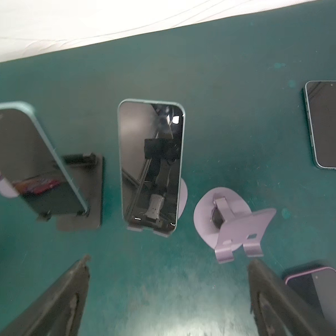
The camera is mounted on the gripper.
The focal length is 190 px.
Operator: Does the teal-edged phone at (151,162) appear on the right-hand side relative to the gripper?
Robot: no
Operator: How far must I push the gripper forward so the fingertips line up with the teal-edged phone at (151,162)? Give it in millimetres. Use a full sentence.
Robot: In the pointing direction, the distance still to close between the jaws and the teal-edged phone at (151,162) is 127 mm.
